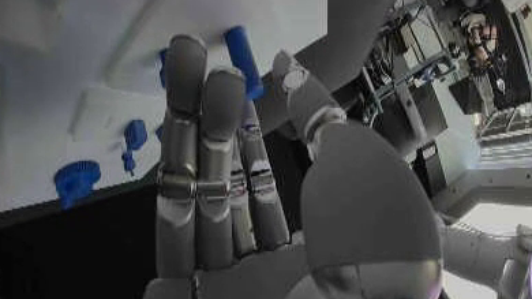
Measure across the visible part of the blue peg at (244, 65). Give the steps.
Real size ≈ 4.7 cm
Opposite edges: (232, 27), (255, 98)
Apparent size = √((255 - 232)² + (98 - 27)²) = 75 px
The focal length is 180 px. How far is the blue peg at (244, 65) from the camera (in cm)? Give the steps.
Distance = focal length · real size / apparent size = 180 · 4.7 / 75 = 11.3 cm
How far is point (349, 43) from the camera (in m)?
0.282
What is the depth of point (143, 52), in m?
0.090
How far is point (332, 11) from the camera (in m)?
0.178
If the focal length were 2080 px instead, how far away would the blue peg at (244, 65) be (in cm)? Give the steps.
Distance = focal length · real size / apparent size = 2080 · 4.7 / 75 = 130.3 cm
